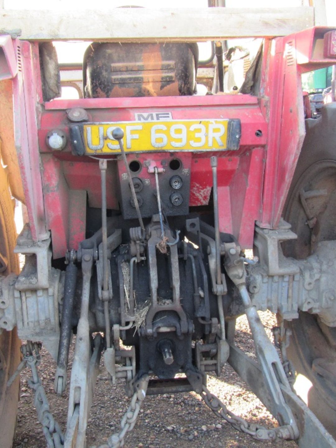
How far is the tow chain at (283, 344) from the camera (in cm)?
218.6
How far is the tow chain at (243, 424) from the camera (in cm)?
163.1
